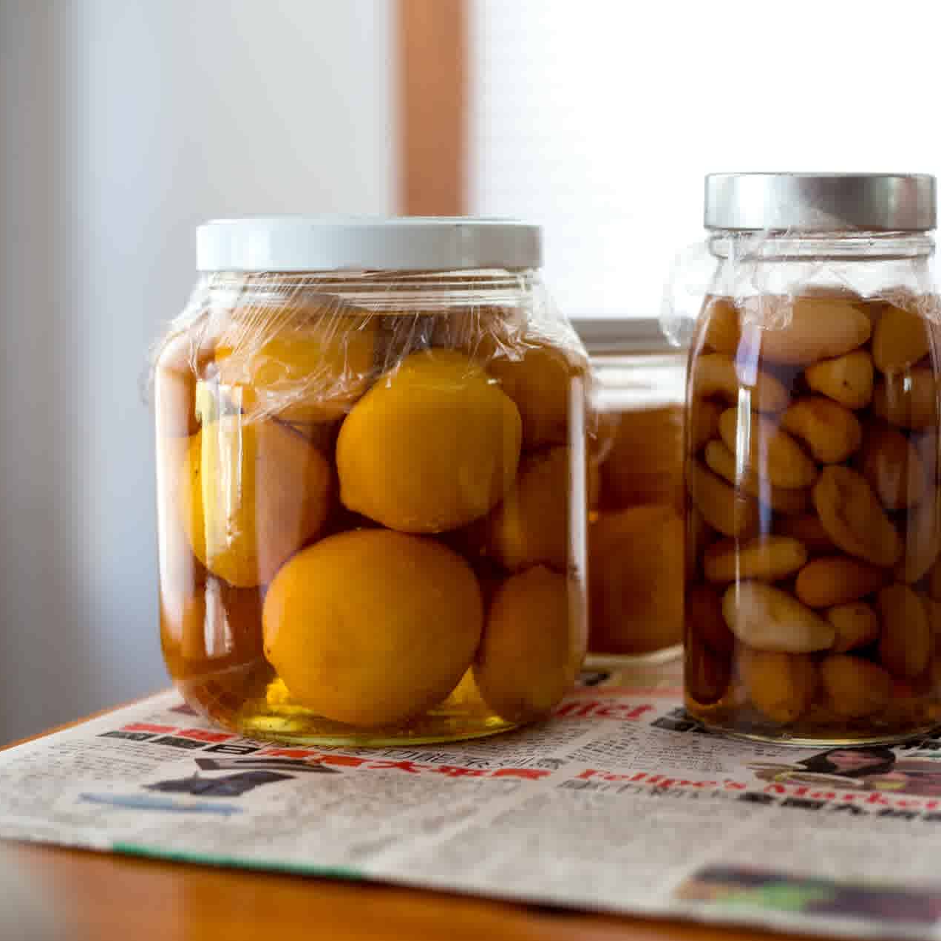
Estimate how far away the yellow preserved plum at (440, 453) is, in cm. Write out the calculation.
Opposite edges: (336, 442), (522, 442)
Physical span ~ 7.2 cm
Apparent span = 522 - 336 = 186 px
Focal length ~ 1490 px
Depth = focal length * physical span / apparent span = 1490 * 7.2 / 186 = 57.7 cm
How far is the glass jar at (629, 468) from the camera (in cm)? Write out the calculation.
Opposite edges: (627, 317), (644, 657)
Physical span ~ 17.9 cm
Apparent span = sqrt((644 - 627)**2 + (657 - 317)**2) = 340 px
Depth = focal length * physical span / apparent span = 1490 * 17.9 / 340 = 78.4 cm
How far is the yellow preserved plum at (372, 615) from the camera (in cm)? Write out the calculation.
Opposite edges: (262, 624), (483, 624)
Physical span ~ 8.6 cm
Apparent span = 483 - 262 = 221 px
Depth = focal length * physical span / apparent span = 1490 * 8.6 / 221 = 58.0 cm
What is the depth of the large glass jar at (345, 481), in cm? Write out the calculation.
Opposite edges: (372, 219), (372, 743)
Physical span ~ 21.0 cm
Apparent span = 743 - 219 = 524 px
Depth = focal length * physical span / apparent span = 1490 * 21.0 / 524 = 59.7 cm
